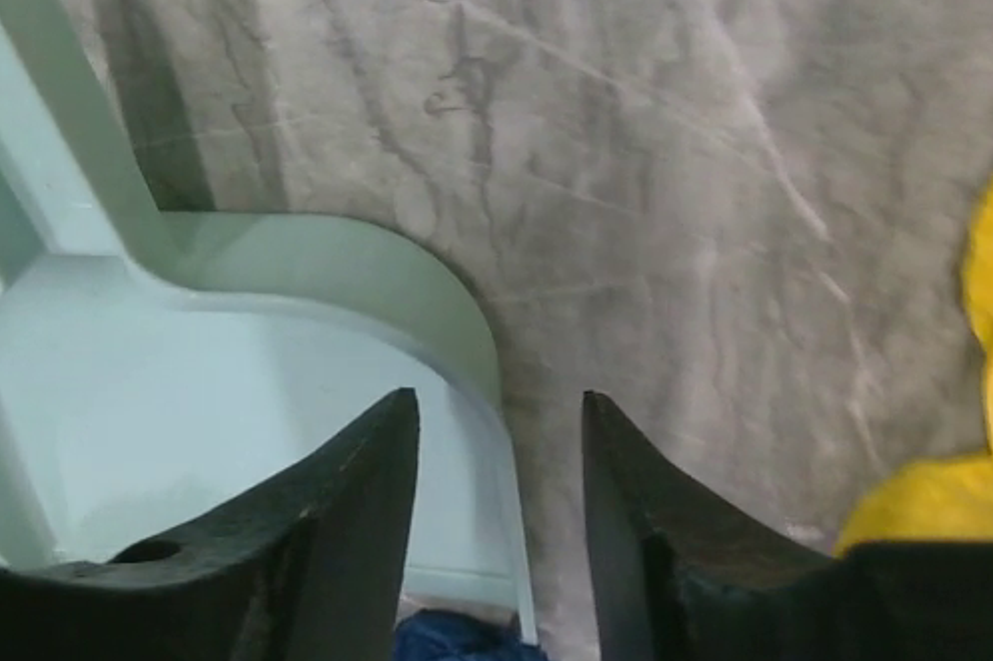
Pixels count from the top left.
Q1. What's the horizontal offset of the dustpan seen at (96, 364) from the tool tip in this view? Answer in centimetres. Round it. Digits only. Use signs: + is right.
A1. -9

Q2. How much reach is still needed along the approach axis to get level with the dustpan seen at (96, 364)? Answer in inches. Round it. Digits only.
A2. 1

